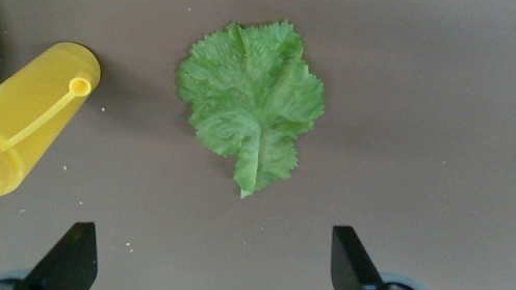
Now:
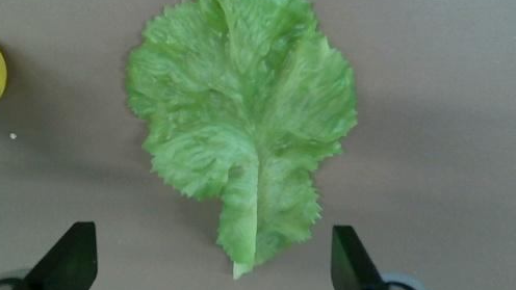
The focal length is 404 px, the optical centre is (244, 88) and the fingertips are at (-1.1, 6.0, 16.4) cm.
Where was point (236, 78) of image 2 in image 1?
[249, 83]
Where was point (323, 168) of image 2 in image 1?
[301, 136]
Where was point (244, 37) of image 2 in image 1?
[257, 62]
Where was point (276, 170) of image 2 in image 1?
[271, 137]
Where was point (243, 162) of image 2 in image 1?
[251, 134]
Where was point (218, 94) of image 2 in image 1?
[237, 90]
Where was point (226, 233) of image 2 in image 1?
[238, 174]
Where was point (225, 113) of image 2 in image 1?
[240, 101]
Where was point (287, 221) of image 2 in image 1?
[276, 166]
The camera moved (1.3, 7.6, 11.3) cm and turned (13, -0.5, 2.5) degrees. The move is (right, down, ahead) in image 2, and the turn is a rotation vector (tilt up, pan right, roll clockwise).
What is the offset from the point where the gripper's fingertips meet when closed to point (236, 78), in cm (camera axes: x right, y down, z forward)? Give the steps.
Match in image 1: (249, 83)
Lens distortion: small
Without the rotation = (249, 83) rotated by (-13, 0.5, -2.5) degrees = (255, 176)
Disparity in y = 176 - 78 = 98 px
Pixels from centre = 176 - 88 = 88 px
Depth = (focal length · move down - pixels from centre · move ahead) / disparity = (404 · 7.6 - 88 · 11.3) / 98 = (3070.4 - 994.4) / 98 = 2076 / 98 = 21.2 cm
Right of the camera = (x - centre x) · depth / focal length = (236 - 244) · 21.2 / 404 = -0.4 cm
Down from the camera = (y - centre y) · depth / focal length = (78 - 88) · 21.2 / 404 = -0.5 cm
Offset = (right, down, depth) - fingertips = (-0.4, -0.5, 21.2) - (-1.1, 6.0, 16.4) = (0.7, -6.5, 4.8) cm
If I closed now, would that point be between the fingertips? no
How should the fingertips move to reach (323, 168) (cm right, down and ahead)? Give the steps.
Match in image 1: (301, 136)
Lens distortion: small
Without the rotation = (301, 136) rotated by (-13, 0.5, -2.5) degrees = (312, 231)
Disparity in y = 231 - 168 = 63 px
Pixels from centre = 231 - 88 = 143 px
Depth = (focal length · move down - pixels from centre · move ahead) / disparity = (404 · 7.6 - 143 · 11.3) / 63 = (3070.4 - 1615.9) / 63 = 1454.5 / 63 = 23.1 cm
Right of the camera = (x - centre x) · depth / focal length = (323 - 244) · 23.1 / 404 = 4.5 cm
Down from the camera = (y - centre y) · depth / focal length = (168 - 88) · 23.1 / 404 = 4.6 cm
Offset = (right, down, depth) - fingertips = (4.5, 4.6, 23.1) - (-1.1, 6.0, 16.4) = (5.6, -1.4, 6.7) cm
If I closed now, would that point be between the fingertips? no
